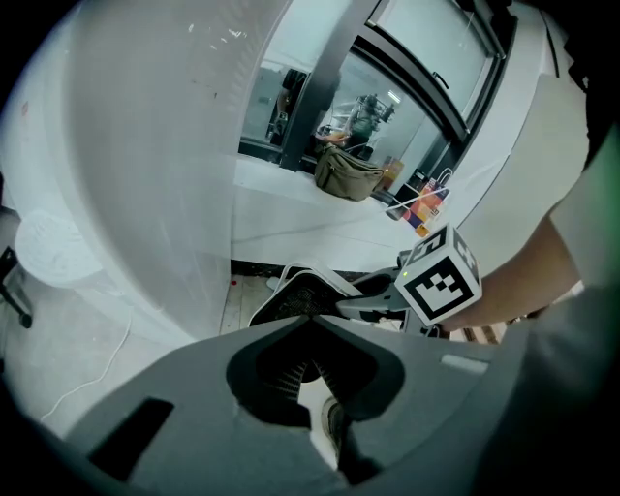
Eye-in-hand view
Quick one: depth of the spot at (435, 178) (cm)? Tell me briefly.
The spot at (435, 178) sits 77.3 centimeters from the camera.
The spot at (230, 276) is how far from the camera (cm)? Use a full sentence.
In camera coordinates, the spot at (230, 276) has a depth of 52.7 centimeters.
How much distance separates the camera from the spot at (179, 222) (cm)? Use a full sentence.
In this image, the depth of the spot at (179, 222) is roughly 11.4 centimeters.
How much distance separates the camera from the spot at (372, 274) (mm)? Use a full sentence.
Measured from the camera, the spot at (372, 274) is 247 millimeters away.
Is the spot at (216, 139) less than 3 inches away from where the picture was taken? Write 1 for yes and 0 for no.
0
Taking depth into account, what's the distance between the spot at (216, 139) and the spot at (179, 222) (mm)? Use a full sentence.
The direct distance between the spot at (216, 139) and the spot at (179, 222) works out to 112 millimeters.
